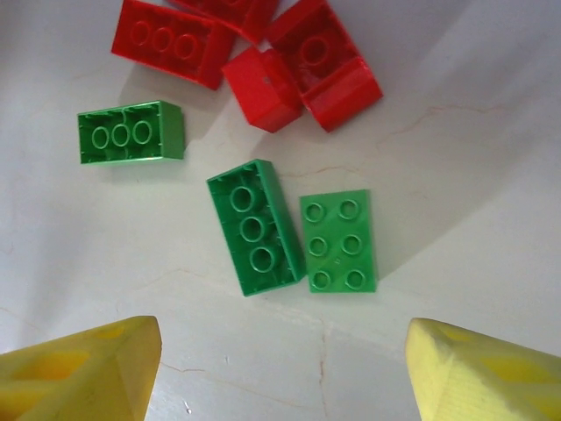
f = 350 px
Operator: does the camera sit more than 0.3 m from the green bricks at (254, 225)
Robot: no
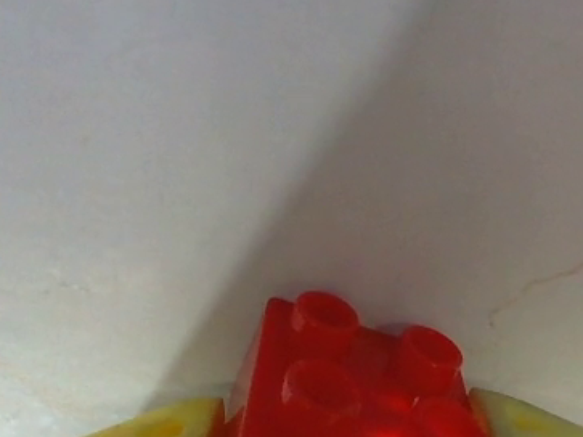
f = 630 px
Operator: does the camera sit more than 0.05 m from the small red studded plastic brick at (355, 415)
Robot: yes
